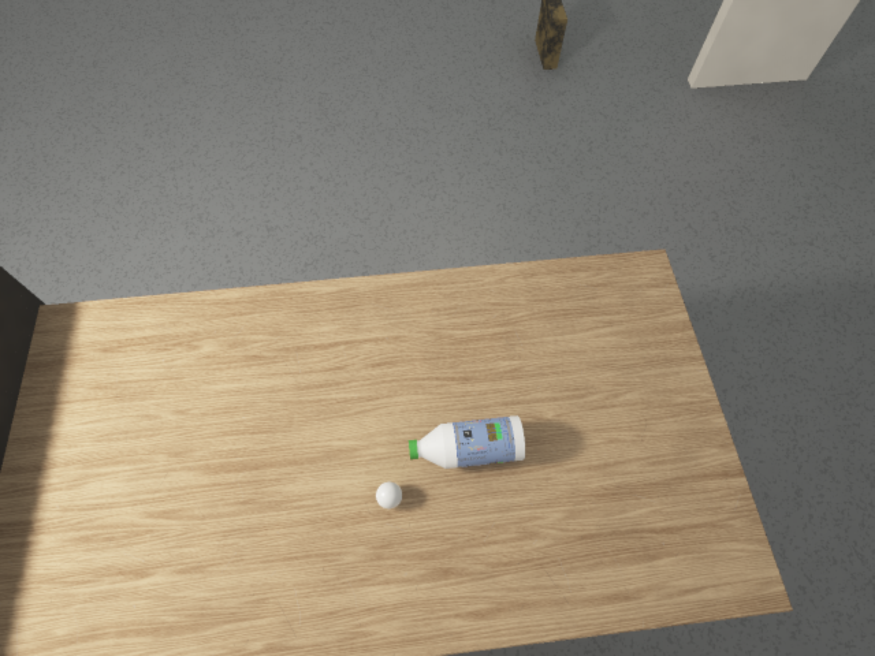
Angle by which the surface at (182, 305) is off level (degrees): 0
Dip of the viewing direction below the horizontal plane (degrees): 62
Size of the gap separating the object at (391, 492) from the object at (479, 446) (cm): 4.2
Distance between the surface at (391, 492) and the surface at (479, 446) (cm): 14.9
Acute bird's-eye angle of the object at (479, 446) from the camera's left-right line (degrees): 7
